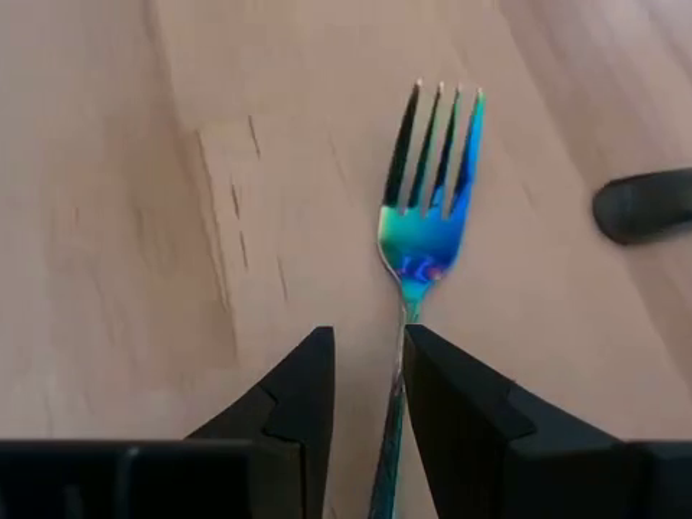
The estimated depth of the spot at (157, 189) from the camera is 0.138 meters.
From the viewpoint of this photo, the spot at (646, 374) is 0.126 meters away.
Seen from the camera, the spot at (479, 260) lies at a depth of 0.134 meters.
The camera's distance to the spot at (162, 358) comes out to 0.122 meters.
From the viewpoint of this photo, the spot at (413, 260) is 0.130 meters away.
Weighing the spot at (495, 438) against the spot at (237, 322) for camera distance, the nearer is the spot at (495, 438).
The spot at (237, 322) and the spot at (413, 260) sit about 0.051 meters from each other.
